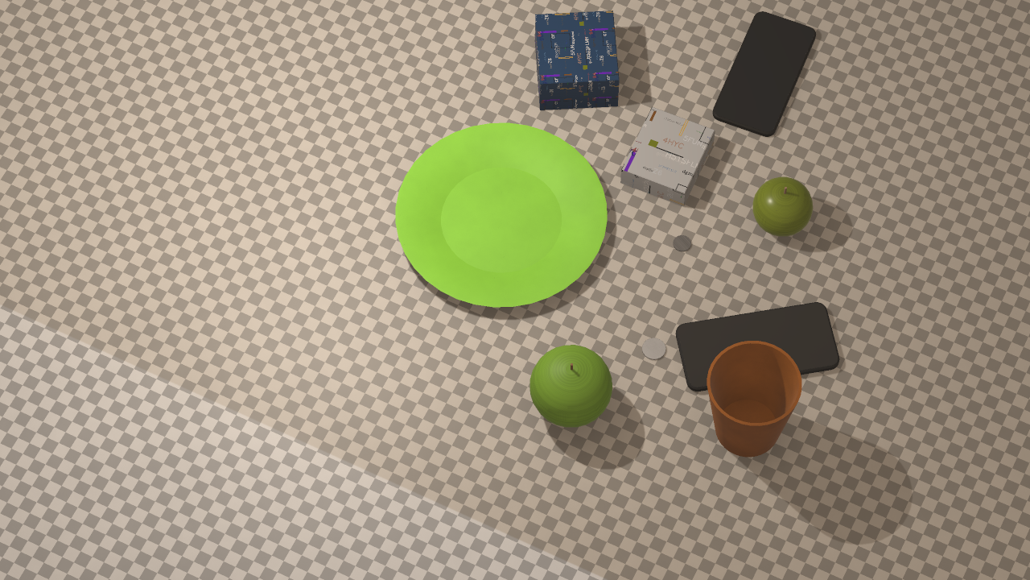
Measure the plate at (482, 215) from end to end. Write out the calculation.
Real span ≈ 21.7 cm
Opposite edges: (396, 215), (606, 215)
Apparent span = 606 - 396 = 210 px
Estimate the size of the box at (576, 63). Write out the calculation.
Real span ≈ 10.1 cm
Opposite edges: (574, 12), (579, 108)
Apparent span = sqrt((579 - 574)^2 + (108 - 12)^2) = 96 px
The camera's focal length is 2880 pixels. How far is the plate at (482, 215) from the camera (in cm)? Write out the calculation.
Distance = focal length * real span / apparent span = 2880 * 21.7 / 210 = 297.6 cm
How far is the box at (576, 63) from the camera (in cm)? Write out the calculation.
Distance = focal length * real span / apparent span = 2880 * 10.1 / 96 = 303.0 cm
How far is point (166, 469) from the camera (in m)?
2.85
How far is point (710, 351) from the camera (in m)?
2.90
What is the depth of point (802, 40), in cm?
307.5
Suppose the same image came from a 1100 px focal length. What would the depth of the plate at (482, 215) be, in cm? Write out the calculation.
Distance = focal length * real span / apparent span = 1100 * 21.7 / 210 = 113.7 cm
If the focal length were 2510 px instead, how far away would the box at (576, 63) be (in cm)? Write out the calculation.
Distance = focal length * real span / apparent span = 2510 * 10.1 / 96 = 264.1 cm
